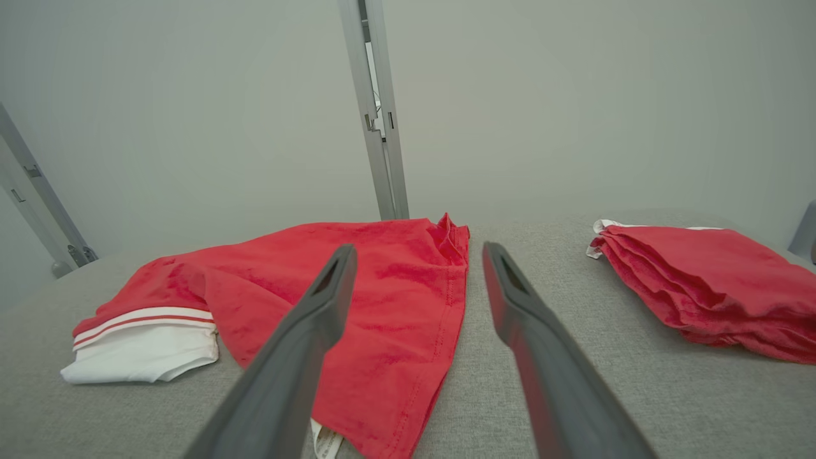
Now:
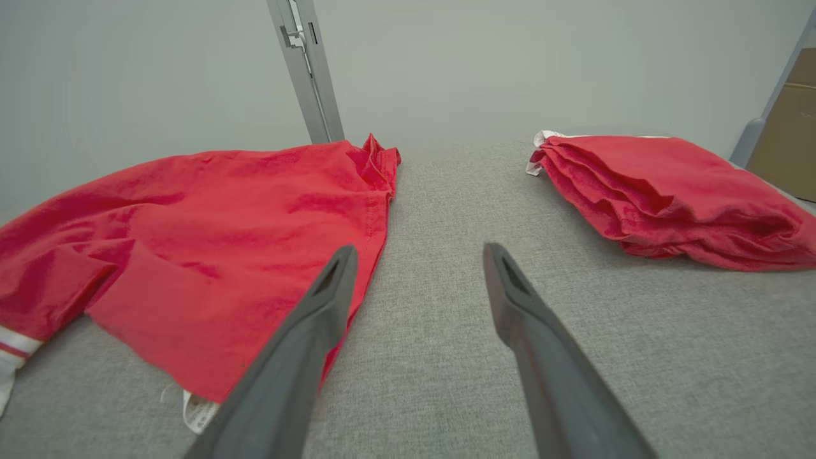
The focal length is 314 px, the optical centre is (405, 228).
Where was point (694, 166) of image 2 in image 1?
[748, 260]
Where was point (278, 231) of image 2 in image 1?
[374, 295]
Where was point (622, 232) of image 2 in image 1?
[681, 321]
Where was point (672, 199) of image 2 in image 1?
[724, 296]
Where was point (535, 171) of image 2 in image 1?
[596, 254]
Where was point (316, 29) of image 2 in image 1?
[394, 116]
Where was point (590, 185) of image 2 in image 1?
[649, 275]
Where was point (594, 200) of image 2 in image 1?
[654, 290]
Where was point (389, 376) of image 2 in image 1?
[478, 432]
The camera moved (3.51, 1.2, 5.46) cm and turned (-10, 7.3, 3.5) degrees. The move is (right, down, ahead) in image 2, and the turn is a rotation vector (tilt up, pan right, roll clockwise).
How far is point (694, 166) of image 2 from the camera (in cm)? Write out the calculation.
In image 1: (748, 260)
Lens distortion: too large to triangulate
Depth by eye ≈ 25.0 cm
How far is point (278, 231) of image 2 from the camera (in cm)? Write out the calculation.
In image 1: (374, 295)
Lens distortion: small
With the camera's turn undone = (374, 295) rotated by (10, -7.3, -3.5) degrees = (336, 243)
Parallax in x = 336 - 278 = 58 px
Pixels from centre = 336 - 405 = -69 px
Depth = (focal length * move right - pixels from centre * move ahead) / parallax = (314 * 3.51 - (-69) * 5.46) / 58 = (1102.14 - (-376.74)) / 58 = 1478.88 / 58 = 25.5 cm
